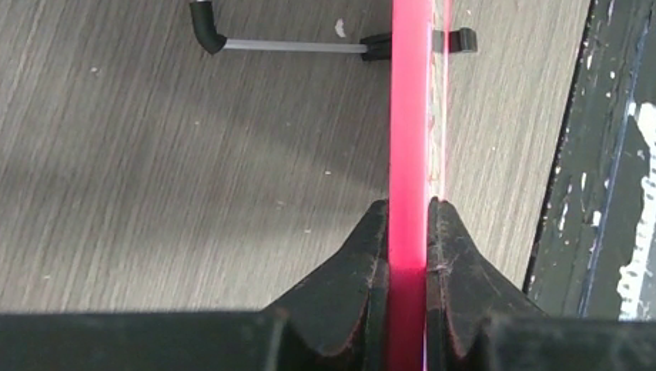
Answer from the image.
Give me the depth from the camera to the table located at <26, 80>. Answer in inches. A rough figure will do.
11 inches or so.
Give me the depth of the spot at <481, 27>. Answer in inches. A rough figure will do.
16 inches or so.
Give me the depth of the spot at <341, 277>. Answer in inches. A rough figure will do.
4 inches or so.
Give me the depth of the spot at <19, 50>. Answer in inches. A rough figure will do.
11 inches or so.
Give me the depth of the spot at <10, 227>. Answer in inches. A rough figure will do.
12 inches or so.
